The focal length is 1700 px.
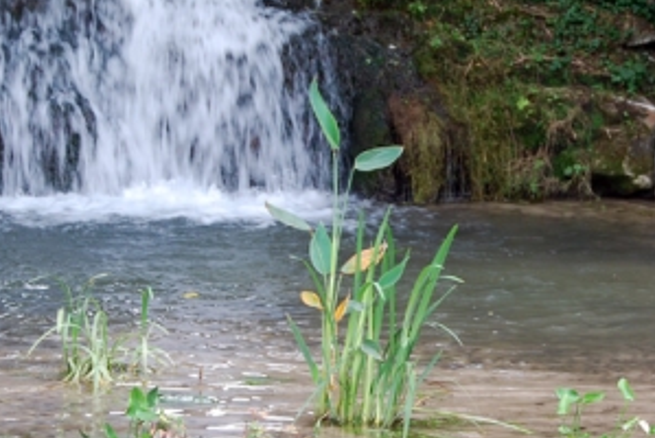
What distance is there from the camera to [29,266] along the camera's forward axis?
11.5 m

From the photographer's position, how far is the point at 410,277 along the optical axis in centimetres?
1144

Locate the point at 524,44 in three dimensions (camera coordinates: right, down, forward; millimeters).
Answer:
(1955, -1727, 16762)

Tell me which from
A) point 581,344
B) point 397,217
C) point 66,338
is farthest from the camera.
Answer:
point 397,217

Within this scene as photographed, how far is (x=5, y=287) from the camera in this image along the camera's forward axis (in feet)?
34.7

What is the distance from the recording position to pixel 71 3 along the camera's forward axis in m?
16.2

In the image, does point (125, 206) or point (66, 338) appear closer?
point (66, 338)

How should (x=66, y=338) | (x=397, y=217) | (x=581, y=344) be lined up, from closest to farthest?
(x=66, y=338), (x=581, y=344), (x=397, y=217)

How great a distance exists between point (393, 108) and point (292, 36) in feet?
4.51

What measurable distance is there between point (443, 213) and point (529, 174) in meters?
1.26

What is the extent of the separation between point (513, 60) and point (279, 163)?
2.55 m

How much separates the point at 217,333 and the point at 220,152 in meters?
6.76

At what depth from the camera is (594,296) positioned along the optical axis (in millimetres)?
10762

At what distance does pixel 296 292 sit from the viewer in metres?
10.7

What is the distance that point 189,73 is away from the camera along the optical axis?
1608 cm

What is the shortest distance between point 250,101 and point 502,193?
2542 millimetres

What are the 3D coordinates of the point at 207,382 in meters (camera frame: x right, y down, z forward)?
(-0.54, 0.73, 7.64)

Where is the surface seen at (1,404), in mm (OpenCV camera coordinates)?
(-1338, 761, 7050)

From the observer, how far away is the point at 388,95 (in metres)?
15.9

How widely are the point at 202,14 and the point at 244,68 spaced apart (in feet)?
2.60

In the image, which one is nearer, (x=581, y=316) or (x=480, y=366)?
(x=480, y=366)

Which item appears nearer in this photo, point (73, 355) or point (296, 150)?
point (73, 355)

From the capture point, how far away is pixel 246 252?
485 inches
